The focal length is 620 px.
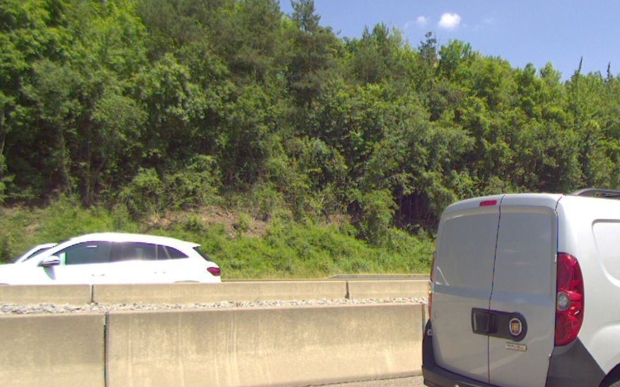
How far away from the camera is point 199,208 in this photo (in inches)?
1468

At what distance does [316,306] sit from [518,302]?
3443 millimetres

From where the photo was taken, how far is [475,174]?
144ft

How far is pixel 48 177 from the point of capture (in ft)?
119

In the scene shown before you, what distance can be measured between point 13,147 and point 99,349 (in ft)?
111

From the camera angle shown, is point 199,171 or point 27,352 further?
point 199,171

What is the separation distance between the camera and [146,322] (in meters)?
6.10

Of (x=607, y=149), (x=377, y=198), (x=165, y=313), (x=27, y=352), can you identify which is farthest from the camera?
(x=607, y=149)

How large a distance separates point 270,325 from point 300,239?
28447 mm

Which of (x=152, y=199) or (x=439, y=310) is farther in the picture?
(x=152, y=199)

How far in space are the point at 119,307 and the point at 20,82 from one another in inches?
1154

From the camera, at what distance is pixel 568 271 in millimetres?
3747

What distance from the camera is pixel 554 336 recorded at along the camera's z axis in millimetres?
3642

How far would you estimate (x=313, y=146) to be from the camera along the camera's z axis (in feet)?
130

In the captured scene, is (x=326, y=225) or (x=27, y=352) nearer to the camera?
(x=27, y=352)

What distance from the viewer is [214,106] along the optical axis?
37837 millimetres

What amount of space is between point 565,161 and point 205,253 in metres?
40.7

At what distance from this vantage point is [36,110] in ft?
112

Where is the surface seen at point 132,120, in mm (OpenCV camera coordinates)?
(-9113, -3572, 34443)

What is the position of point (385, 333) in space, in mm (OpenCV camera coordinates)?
(593, 1052, 4751)

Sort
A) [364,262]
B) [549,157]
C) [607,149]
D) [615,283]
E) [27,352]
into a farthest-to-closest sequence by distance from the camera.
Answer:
[607,149] > [549,157] > [364,262] > [27,352] > [615,283]

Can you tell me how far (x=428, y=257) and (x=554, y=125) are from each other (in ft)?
159

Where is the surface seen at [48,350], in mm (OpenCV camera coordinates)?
(-2268, 1343, 5713)
